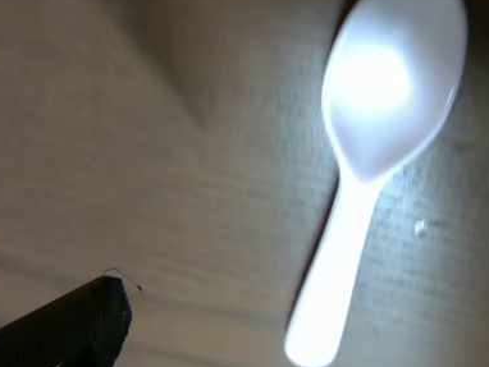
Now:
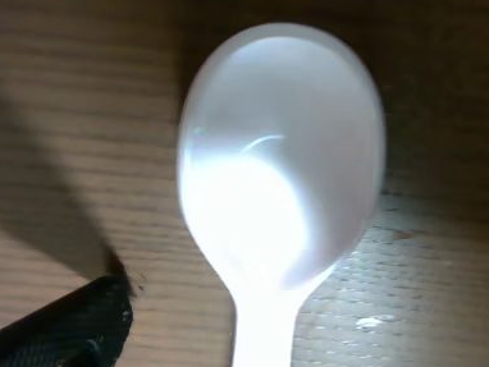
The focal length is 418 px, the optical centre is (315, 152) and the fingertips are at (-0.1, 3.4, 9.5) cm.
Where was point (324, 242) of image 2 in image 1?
[408, 137]
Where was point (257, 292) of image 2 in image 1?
[354, 172]
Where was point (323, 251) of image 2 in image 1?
[407, 145]
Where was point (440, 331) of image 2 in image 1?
[479, 242]
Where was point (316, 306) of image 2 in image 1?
[387, 205]
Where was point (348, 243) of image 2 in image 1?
[426, 141]
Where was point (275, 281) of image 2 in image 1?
[370, 166]
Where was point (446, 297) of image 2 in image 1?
[487, 210]
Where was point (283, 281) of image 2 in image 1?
[375, 167]
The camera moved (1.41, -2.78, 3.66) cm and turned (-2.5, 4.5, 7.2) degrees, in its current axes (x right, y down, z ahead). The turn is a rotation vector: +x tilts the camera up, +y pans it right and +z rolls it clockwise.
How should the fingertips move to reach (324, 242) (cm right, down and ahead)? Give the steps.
Same point in image 1: (408, 137)
Lens distortion: small
Without the rotation = (408, 137) rotated by (2.5, -4.5, -7.2) degrees = (371, 110)
Parallax in y = 110 − 242 = -132 px
Pixels from centre = 110 − 152 = -42 px
Depth = (focal length × move down − pixels from centre × move ahead) / parallax = (418 × (-2.78) − (-42) × 3.66) / (-132) = (-1162.04 − (-153.72)) / (-132) = -1008.32 / (-132) = 7.6 cm
Right of the camera = (x − centre x) × depth / focal length = (324 − 315) × 7.6 / 418 = 0.2 cm
Down from the camera = (y − centre y) × depth / focal length = (242 − 152) × 7.6 / 418 = 1.6 cm
From the fingertips = (right, down, depth) − fingertips = (0.2, 1.6, 7.6) − (-0.1, 3.4, 9.5) = (0.3, -1.8, -1.9) cm
Is that point where the fingertips would close? no
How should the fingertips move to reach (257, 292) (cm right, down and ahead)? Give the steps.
Same point in image 1: (354, 172)
Lens distortion: small
Without the rotation = (354, 172) rotated by (2.5, -4.5, -7.2) degrees = (322, 151)
Parallax in y = 151 − 292 = -141 px
Pixels from centre = 151 − 152 = -1 px
Depth = (focal length × move down − pixels from centre × move ahead) / parallax = (418 × (-2.78) − (-1) × 3.66) / (-141) = (-1162.04 − (-3.66)) / (-141) = -1158.38 / (-141) = 8.2 cm
Right of the camera = (x − centre x) × depth / focal length = (257 − 315) × 8.2 / 418 = -1.1 cm
Down from the camera = (y − centre y) × depth / focal length = (292 − 152) × 8.2 / 418 = 2.7 cm
From the fingertips = (right, down, depth) − fingertips = (-1.1, 2.7, 8.2) − (-0.1, 3.4, 9.5) = (-1.0, -0.7, -1.3) cm
Is that point where the fingertips would close? maybe
